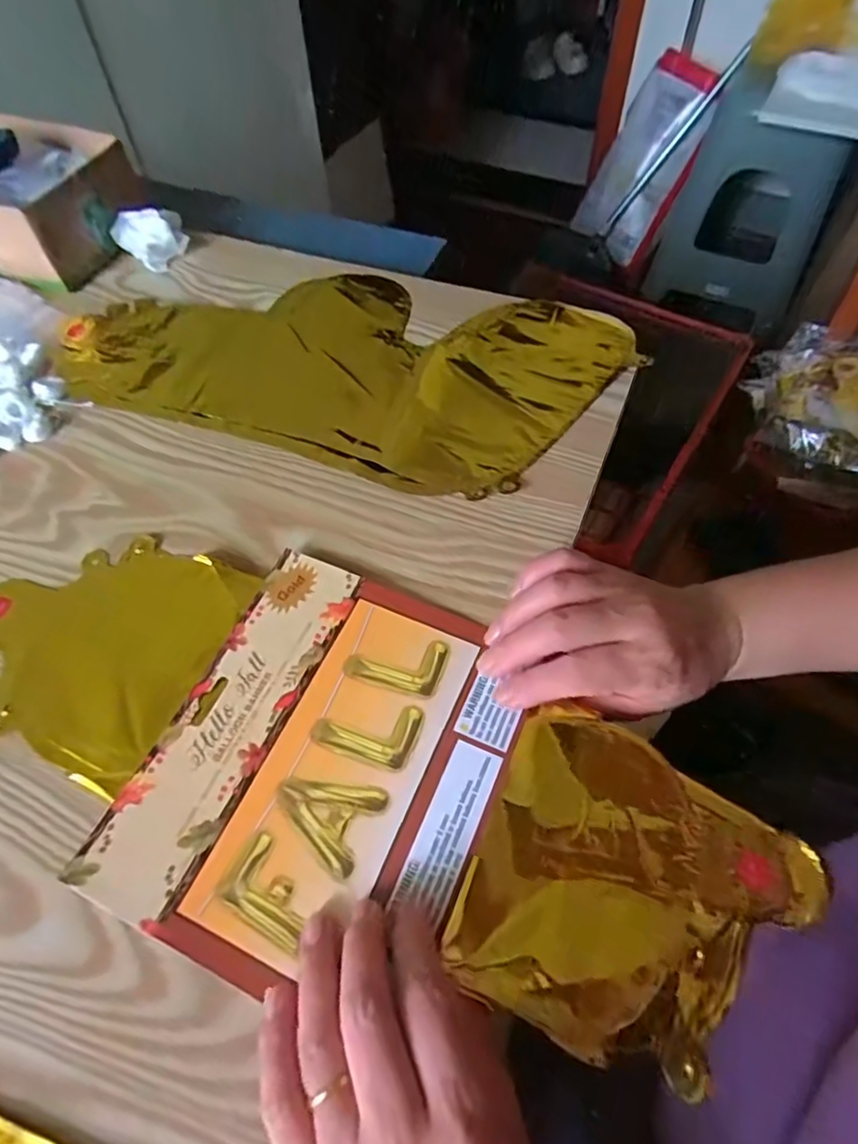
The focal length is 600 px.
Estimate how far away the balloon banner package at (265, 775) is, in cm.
29.4
